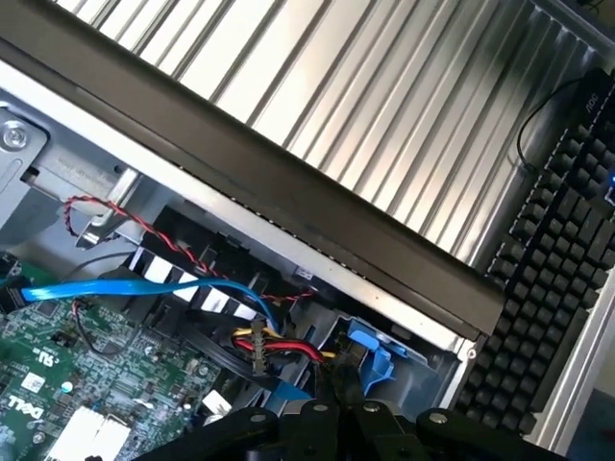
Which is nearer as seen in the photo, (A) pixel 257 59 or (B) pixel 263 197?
(B) pixel 263 197

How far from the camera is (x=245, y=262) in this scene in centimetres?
24.4

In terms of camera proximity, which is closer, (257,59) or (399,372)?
(399,372)

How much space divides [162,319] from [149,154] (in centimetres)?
11.6

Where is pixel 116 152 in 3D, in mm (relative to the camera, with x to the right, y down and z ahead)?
(-87, -38, 171)

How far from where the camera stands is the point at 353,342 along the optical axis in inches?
8.06

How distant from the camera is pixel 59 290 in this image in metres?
0.191

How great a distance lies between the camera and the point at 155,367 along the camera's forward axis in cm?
30.9

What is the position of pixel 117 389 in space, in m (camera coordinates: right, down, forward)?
(-0.153, 0.125, 0.302)

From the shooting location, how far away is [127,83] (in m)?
0.175

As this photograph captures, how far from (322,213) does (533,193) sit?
299mm

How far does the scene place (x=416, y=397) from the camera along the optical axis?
0.737 ft

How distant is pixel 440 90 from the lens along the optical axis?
1.318 ft

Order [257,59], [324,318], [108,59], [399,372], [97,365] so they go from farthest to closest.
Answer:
1. [257,59]
2. [97,365]
3. [399,372]
4. [324,318]
5. [108,59]

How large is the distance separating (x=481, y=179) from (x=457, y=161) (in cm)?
3.3

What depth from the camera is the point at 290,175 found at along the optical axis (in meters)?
0.187

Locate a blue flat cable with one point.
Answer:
[143,283]

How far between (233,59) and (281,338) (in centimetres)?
29.3
